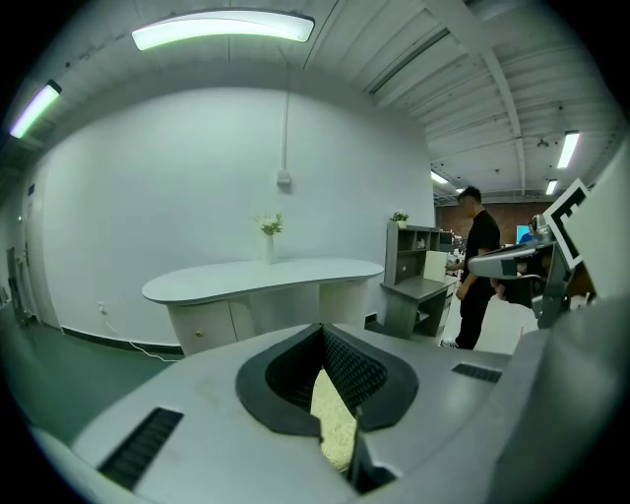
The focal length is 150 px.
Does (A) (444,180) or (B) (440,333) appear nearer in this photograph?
(B) (440,333)

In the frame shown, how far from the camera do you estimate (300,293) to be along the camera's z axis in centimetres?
106.1

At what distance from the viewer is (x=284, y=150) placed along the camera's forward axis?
2.936 feet

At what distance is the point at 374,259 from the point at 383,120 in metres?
1.412

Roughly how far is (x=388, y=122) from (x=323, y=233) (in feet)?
4.548

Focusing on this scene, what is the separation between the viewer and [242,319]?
22.64 inches

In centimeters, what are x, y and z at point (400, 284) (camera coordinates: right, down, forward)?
(78.5, 32.0, 129.6)

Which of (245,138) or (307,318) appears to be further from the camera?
(307,318)

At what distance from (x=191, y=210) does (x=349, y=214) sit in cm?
111.6

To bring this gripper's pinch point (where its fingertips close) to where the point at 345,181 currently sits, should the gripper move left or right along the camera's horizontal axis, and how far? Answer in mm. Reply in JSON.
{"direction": "right", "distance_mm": 203}

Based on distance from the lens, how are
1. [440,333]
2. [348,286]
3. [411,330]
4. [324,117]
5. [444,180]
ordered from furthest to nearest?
1. [444,180]
2. [440,333]
3. [411,330]
4. [324,117]
5. [348,286]

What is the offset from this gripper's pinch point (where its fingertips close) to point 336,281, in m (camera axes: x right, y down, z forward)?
(0.070, 0.073, 0.511)

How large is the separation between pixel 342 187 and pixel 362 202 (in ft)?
0.725

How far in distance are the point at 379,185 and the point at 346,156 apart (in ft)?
1.312

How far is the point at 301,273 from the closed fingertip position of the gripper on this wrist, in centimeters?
58.0

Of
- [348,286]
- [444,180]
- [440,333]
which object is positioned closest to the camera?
[348,286]

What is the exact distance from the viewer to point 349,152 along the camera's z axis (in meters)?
1.062

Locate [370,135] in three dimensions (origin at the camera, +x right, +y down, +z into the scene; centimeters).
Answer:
(47.9, -105.9, 110.6)

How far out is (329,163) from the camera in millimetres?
1019

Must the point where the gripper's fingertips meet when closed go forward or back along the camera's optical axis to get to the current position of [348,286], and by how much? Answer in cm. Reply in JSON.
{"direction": "forward", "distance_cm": 58.2}

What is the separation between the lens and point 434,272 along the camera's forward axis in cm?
132.4

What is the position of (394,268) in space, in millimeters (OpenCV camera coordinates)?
(702, 154, 1276)

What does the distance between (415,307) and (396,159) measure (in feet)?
4.582

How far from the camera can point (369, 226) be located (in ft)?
4.030

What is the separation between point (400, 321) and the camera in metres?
1.215

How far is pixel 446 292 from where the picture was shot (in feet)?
4.077
